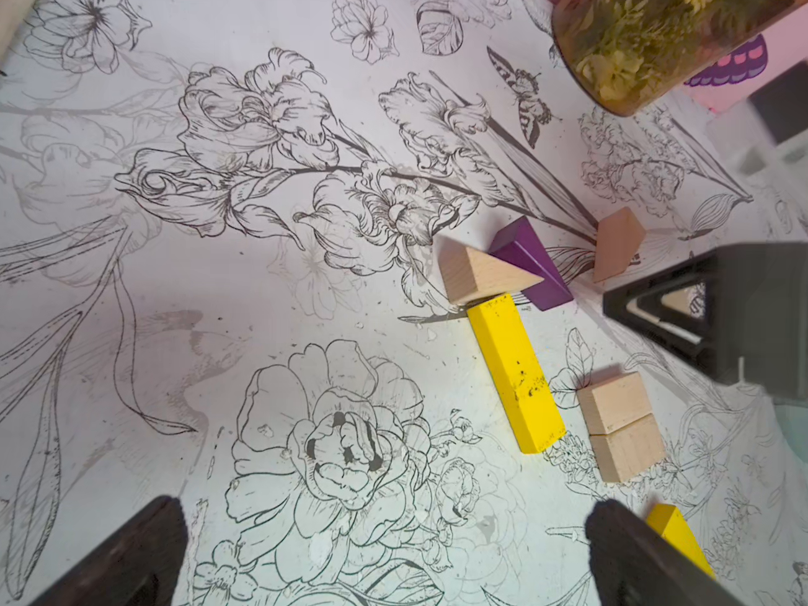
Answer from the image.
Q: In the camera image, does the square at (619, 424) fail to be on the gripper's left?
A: yes
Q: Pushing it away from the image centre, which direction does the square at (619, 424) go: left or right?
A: right
